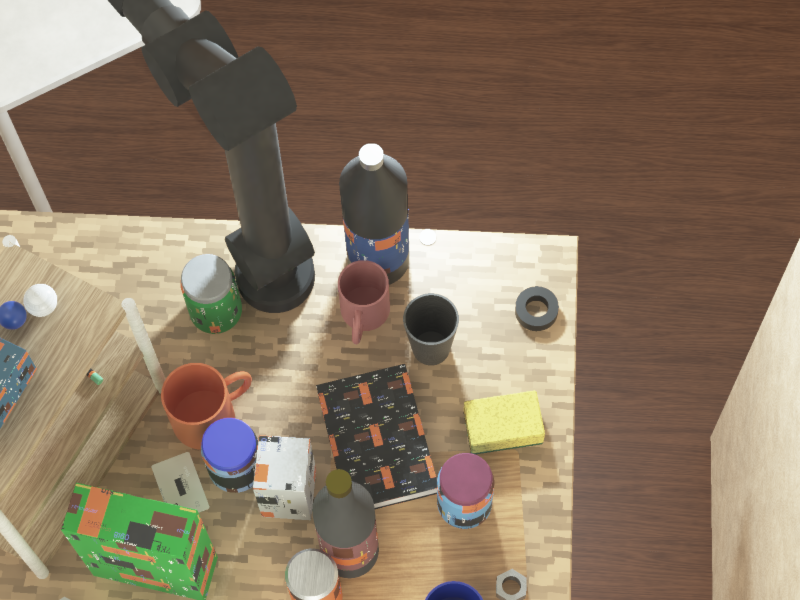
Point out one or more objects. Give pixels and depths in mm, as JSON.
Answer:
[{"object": "box", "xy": [140, 541], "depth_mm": 2089}]

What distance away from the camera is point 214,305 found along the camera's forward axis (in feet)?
7.678

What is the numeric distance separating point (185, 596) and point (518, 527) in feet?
1.459

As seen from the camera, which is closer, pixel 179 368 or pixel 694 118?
pixel 179 368

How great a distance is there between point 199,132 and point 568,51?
2.532 feet

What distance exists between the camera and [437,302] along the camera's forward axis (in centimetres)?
235.0

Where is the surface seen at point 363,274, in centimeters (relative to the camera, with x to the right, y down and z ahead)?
(-5.0, -3.5, 241.4)

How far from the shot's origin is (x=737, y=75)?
3569mm

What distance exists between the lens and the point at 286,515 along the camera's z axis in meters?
2.310

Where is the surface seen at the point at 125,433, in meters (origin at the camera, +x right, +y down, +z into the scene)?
(-0.369, 0.180, 2.361)

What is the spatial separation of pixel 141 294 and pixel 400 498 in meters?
0.473

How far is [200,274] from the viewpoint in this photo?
2.338 m

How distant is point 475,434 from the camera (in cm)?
232.5

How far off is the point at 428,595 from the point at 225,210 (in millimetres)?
1431

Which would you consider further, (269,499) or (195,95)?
(269,499)

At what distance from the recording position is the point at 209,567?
2.261 m

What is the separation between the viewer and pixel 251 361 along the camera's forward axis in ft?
7.921

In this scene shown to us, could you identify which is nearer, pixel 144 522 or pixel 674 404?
pixel 144 522
